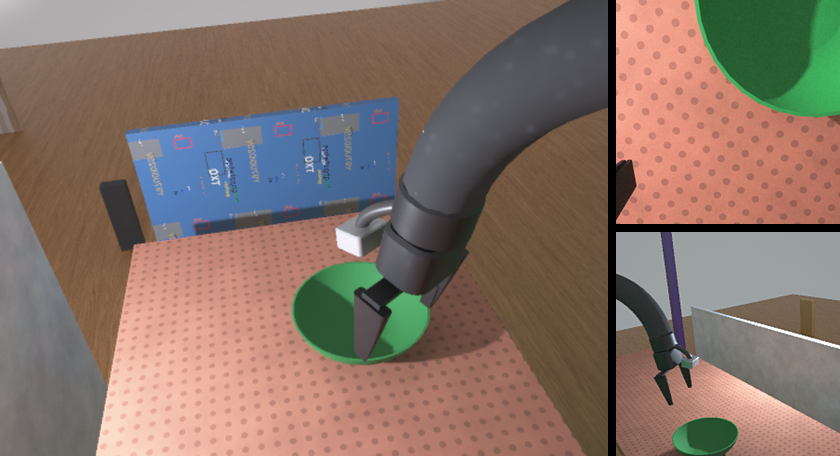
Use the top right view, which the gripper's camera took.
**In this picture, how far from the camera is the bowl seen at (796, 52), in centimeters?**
~21.6 centimeters.

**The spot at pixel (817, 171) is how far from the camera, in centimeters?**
~23.7 centimeters.

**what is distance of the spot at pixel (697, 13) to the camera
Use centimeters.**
~16.8 centimeters.

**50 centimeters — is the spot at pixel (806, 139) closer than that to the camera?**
Yes.

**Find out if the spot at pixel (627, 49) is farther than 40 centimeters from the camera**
No.

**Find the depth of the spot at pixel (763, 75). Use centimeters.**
~20.4 centimeters.

